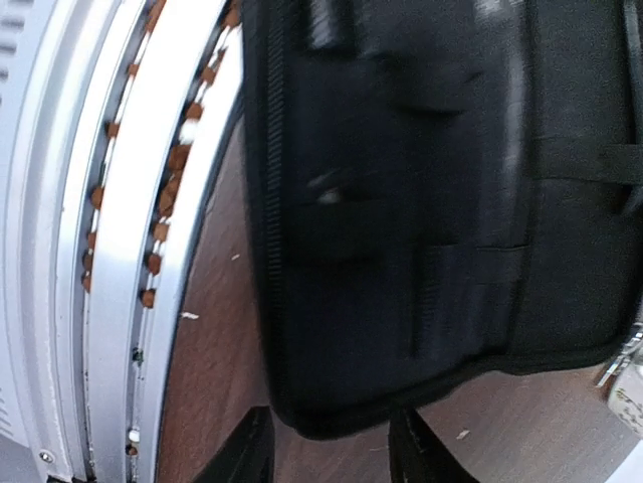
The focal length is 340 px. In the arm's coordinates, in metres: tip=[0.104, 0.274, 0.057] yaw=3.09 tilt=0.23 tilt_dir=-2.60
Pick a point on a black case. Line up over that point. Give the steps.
Black case: pixel (445, 160)
Spot straight below the gripper: (311, 346)
Gap right in the image ≈ 0.052 m
Gap up in the image ≈ 0.072 m
Image right, in the arm's axes = (cos(yaw), sin(yaw)) = (cos(3.09), sin(3.09)) = (-0.999, 0.052)
Image up, in the arm's axes = (-sin(yaw), cos(yaw)) = (-0.052, -0.999)
Move = gap right × image right + gap up × image up = 0.052 × (-0.999, 0.052) + 0.072 × (-0.052, -0.999) = (-0.056, -0.069) m
Goal = tip + move = (0.104, 0.274) + (-0.056, -0.069) = (0.048, 0.205) m
Length of the move = √((-0.056)² + (-0.069)²) = 0.089 m
Lined up to begin with (within 0.02 m)? 0.089 ≥ 0.02, so no
